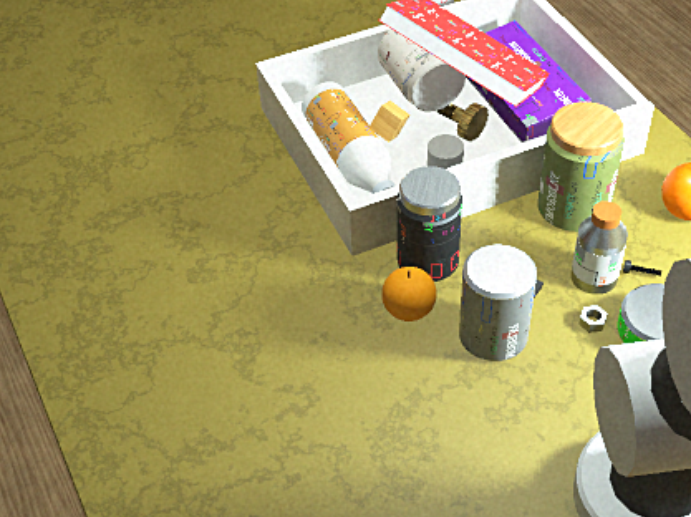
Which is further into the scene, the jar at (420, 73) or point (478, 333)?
The jar at (420, 73).
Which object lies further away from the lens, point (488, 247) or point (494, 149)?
Point (494, 149).
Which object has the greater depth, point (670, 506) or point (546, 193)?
Point (546, 193).
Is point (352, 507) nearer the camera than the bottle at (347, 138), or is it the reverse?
Point (352, 507).
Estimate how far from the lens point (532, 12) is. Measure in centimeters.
146 cm.
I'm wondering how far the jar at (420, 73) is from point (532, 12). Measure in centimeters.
25 cm.
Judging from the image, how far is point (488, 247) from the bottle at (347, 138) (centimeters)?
28 cm.
